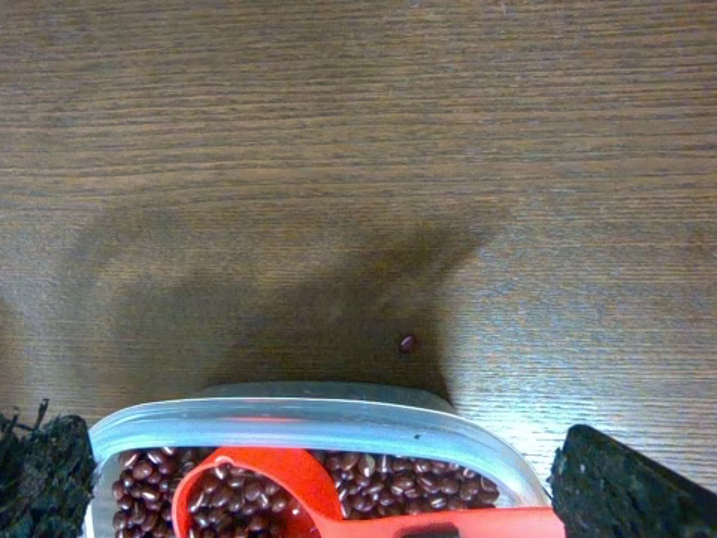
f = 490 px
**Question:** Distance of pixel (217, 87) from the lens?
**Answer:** Depth: 19.4cm.

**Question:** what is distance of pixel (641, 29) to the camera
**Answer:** It's about 18.3cm away.

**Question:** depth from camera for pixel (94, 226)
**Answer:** Around 20.7cm.

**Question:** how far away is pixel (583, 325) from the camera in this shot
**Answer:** About 20.4cm from the camera.

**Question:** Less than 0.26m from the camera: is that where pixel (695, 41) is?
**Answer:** yes

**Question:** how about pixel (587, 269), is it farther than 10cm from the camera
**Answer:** yes

